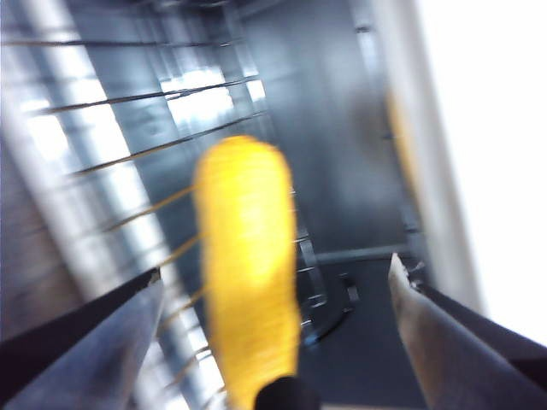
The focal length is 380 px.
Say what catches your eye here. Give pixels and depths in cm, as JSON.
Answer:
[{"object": "corn", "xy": [249, 273], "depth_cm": 18.9}]

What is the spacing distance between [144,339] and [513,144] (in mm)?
143

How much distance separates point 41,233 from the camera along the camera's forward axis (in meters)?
0.193

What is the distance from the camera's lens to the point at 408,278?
10.1cm

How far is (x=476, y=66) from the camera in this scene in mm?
143

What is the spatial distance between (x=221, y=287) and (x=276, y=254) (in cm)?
3.3

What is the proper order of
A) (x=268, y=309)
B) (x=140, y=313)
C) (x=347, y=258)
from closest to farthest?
(x=140, y=313) → (x=268, y=309) → (x=347, y=258)

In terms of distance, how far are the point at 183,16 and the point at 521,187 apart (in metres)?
0.263

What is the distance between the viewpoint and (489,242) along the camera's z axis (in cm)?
15.8

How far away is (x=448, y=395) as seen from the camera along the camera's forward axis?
0.080 m

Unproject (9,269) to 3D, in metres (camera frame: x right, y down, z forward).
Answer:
(-0.124, 0.030, 0.177)

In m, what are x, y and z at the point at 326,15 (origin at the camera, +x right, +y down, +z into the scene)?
(0.038, -0.158, 0.325)

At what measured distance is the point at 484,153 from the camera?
149 millimetres

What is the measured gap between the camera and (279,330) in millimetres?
196

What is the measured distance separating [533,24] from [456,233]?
82 millimetres

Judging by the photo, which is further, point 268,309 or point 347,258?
point 347,258

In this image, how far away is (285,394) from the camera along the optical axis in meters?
0.103

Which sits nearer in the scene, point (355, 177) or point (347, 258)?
point (355, 177)
